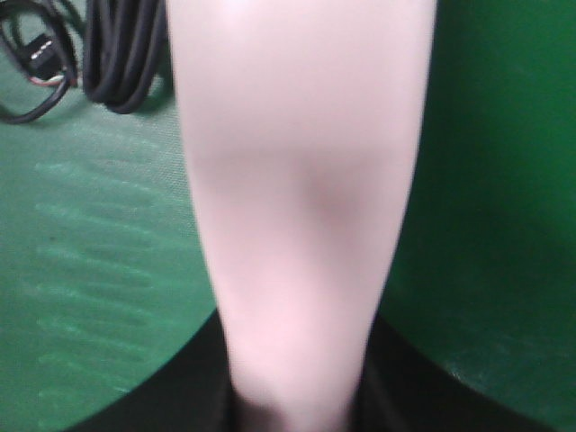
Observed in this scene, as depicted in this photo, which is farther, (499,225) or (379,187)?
(499,225)

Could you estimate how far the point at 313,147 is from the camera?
7.1 centimetres

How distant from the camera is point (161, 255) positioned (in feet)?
0.66

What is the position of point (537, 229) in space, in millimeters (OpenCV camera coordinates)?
(103, 12, 186)

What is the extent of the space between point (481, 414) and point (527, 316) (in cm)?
14.8

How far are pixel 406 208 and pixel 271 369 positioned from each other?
9.0 cm

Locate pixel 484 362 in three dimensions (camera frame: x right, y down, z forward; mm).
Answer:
(89, 74, 204)

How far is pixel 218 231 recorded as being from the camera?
7.7cm

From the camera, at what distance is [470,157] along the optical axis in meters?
0.17

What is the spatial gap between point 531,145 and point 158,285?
0.548 ft

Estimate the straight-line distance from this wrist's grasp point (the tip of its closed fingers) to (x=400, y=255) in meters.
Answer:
0.08

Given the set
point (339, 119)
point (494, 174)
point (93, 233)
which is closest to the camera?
point (339, 119)

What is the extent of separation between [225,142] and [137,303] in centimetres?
15.9

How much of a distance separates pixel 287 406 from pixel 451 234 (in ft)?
0.34

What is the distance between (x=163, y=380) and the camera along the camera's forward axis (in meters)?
0.07

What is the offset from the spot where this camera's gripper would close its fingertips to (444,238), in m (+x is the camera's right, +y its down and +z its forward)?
(0.057, -0.016, 0.043)

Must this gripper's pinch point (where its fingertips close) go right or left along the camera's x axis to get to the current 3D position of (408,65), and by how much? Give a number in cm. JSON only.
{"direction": "right", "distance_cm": 1.9}

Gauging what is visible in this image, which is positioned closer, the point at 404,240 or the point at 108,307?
the point at 404,240

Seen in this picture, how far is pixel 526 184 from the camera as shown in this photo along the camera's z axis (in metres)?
0.18

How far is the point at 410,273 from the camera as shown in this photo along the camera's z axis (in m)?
0.20

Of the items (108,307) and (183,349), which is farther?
(108,307)

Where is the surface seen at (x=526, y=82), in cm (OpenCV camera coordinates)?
(8.4, -4.1, 15.9)

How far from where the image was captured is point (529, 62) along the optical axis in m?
0.15

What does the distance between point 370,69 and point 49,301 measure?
0.653 ft

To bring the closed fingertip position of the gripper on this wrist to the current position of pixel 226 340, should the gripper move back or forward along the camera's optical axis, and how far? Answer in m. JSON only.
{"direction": "back", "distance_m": 0.033}

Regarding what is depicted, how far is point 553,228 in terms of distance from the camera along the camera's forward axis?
18.9cm

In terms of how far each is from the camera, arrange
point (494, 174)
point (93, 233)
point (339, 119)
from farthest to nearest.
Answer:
point (93, 233) > point (494, 174) > point (339, 119)
